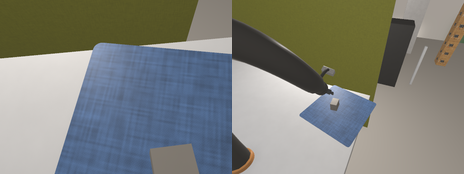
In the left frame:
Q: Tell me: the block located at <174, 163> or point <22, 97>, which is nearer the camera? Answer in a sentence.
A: The block located at <174, 163> is in front.
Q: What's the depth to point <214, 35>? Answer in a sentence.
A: It's about 124.1 cm away.
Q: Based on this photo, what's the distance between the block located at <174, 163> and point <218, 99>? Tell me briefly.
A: roughly 10.6 cm
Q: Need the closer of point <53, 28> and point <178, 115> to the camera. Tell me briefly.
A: Point <178, 115>, I think.
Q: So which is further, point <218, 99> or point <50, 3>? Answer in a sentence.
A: Point <50, 3> is further.
